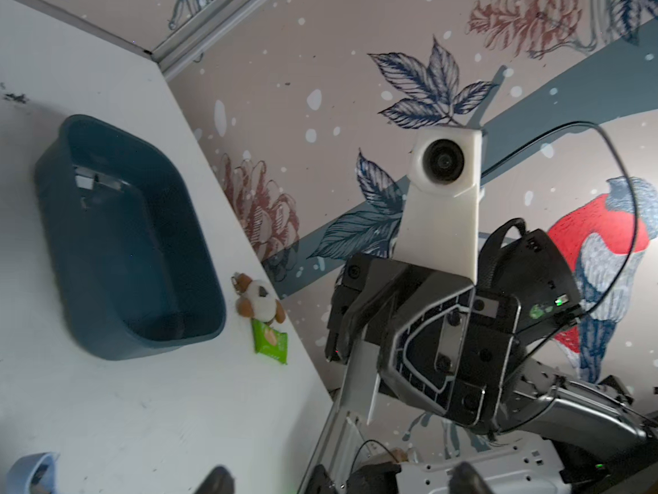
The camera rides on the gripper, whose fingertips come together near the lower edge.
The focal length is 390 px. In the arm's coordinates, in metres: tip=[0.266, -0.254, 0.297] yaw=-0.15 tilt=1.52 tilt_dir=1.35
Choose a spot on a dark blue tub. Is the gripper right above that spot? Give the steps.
Dark blue tub: at (48, 193)
Going straight down, the gripper lands: below the image
Error right in the image ≈ -0.113 m
Error up in the image ≈ 0.295 m
Image right, in the arm's axes = (cos(yaw), sin(yaw)) = (cos(-0.15), sin(-0.15)) = (0.989, -0.149)
Image up, in the arm's axes = (-sin(yaw), cos(yaw)) = (0.149, 0.989)
Move = error right × image right + error up × image up = -0.113 × (0.989, -0.149) + 0.295 × (0.149, 0.989) = (-0.068, 0.309) m
New position = tip + move = (0.266, -0.254) + (-0.068, 0.309) = (0.198, 0.055) m
Length of the move = √((-0.068)² + 0.309²) = 0.316 m
Lined up (within 0.02 m)? 0.316 ≥ 0.02, so no
